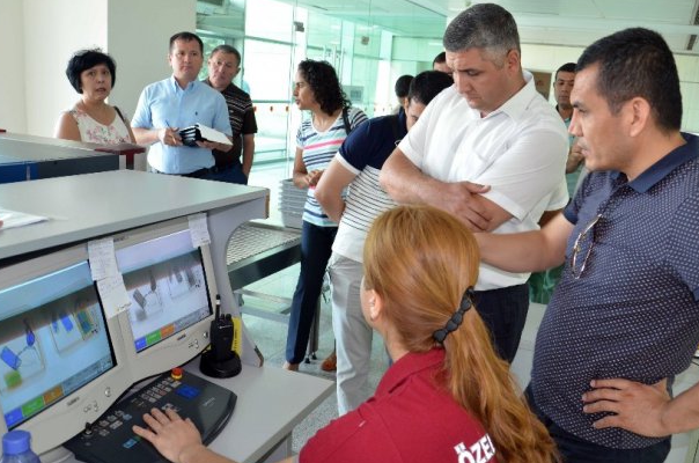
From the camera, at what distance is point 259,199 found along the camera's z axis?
1.66 m

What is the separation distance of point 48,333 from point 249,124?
2878 mm

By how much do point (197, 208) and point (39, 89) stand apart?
118 inches

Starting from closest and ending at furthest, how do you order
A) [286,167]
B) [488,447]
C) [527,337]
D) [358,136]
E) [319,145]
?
[488,447] → [358,136] → [527,337] → [319,145] → [286,167]

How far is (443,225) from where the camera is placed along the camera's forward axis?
101 centimetres

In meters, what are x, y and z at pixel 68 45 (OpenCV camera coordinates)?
(-1.69, -1.12, 3.67)

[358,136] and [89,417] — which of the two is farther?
[358,136]

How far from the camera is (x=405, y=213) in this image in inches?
40.8

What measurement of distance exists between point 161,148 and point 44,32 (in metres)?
1.13

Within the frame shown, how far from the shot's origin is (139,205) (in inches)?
52.6

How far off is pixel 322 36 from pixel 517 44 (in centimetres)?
546

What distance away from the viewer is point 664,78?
111cm

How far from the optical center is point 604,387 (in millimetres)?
1202

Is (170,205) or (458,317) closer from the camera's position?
(458,317)

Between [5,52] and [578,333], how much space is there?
3.78 metres

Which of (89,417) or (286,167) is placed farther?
(286,167)

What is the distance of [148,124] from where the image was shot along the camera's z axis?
135 inches

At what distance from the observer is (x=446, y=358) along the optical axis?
100cm

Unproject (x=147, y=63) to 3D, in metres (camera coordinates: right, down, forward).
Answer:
(-1.27, -1.06, 3.81)

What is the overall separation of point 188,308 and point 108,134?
5.91 ft

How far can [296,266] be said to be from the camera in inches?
212

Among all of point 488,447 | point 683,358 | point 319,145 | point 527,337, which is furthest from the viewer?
point 319,145

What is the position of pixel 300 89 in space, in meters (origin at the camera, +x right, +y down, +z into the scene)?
(-0.24, -0.71, 2.98)
